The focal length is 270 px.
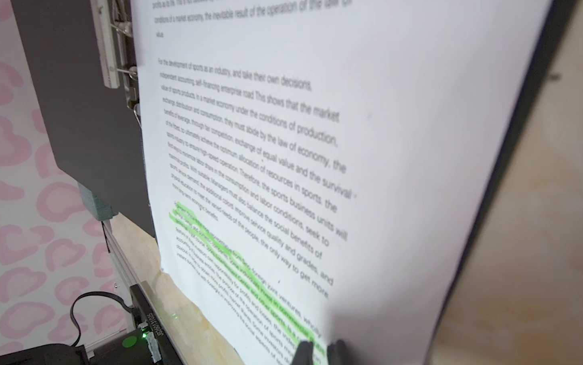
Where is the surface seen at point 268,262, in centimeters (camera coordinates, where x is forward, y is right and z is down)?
(12.0, -0.9, 3.4)

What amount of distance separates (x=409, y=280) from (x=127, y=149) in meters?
0.245

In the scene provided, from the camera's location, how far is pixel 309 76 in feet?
0.260

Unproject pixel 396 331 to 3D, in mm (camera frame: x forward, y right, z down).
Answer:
(76, 32, 42)

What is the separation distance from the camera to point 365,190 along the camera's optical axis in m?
0.072

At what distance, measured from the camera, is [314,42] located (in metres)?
0.076

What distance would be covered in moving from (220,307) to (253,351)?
3.6cm

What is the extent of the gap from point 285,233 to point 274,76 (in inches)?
2.09

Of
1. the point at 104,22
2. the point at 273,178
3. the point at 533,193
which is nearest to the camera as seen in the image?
the point at 533,193

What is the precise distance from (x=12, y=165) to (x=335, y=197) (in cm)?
61.2

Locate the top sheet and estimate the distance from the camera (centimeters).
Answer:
(312, 127), 8.2 centimeters

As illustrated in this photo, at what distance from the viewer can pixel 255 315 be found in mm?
141

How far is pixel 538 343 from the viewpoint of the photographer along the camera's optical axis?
0.051 metres

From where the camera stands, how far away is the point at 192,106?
0.473 feet

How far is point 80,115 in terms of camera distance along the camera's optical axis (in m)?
0.288

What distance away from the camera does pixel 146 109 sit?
197 mm

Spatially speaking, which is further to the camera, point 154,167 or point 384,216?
point 154,167

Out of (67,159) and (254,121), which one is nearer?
(254,121)
